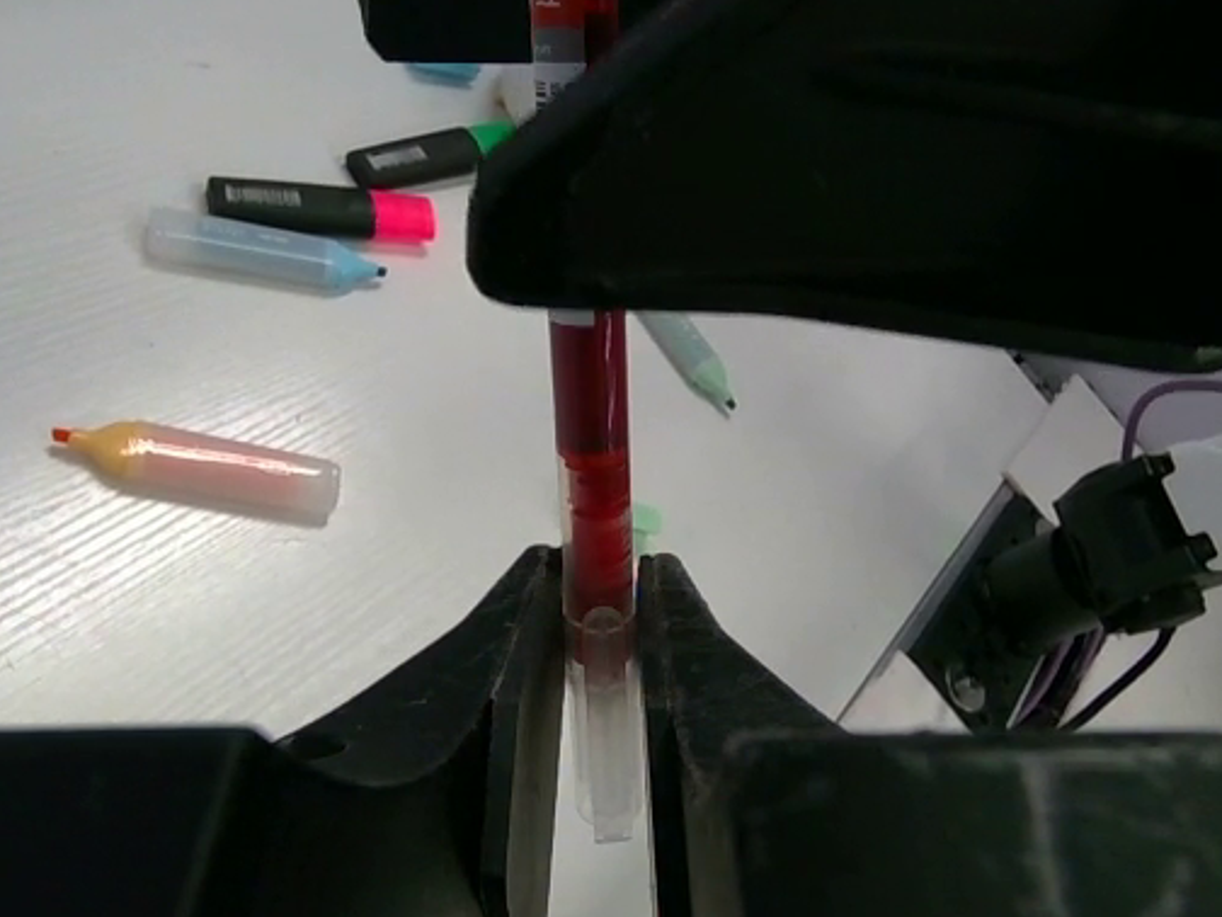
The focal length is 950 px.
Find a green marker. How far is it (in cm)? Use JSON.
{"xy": [447, 154], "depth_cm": 50.1}
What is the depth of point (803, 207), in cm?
8.6
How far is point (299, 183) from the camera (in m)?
0.445
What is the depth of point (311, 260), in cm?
42.7
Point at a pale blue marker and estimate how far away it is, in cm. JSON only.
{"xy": [183, 238], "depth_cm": 40.0}
